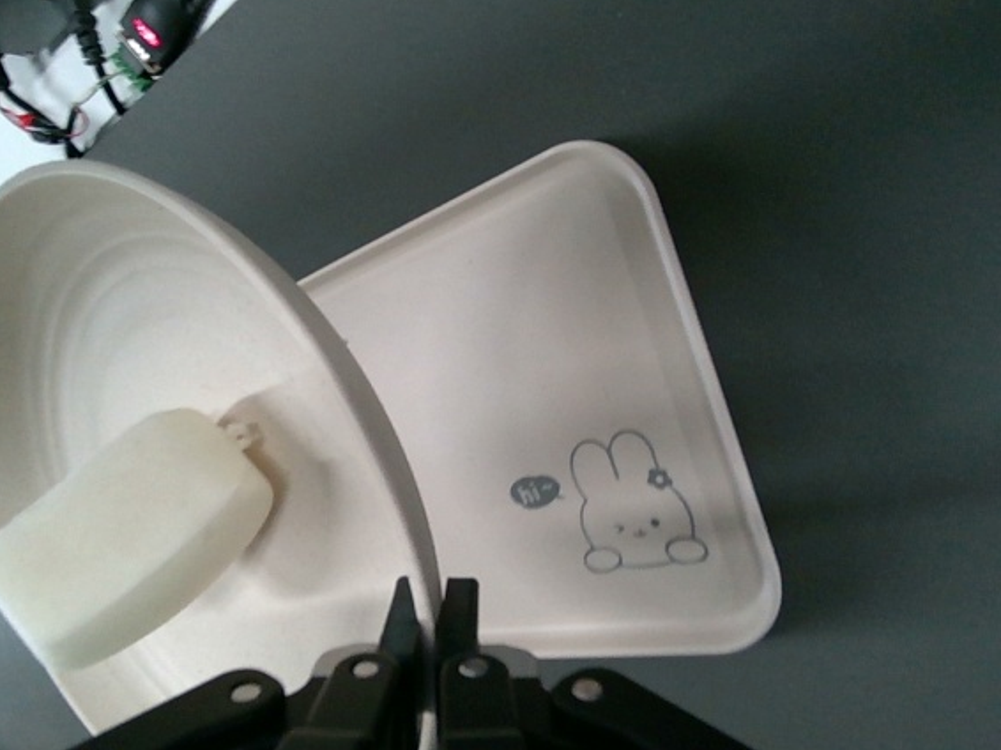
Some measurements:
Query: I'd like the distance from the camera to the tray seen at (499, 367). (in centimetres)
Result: about 31.9 centimetres
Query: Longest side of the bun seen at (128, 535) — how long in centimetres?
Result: about 7.5 centimetres
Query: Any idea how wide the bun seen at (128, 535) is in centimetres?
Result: about 5.0 centimetres
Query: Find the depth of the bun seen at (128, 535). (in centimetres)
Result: about 18.1 centimetres
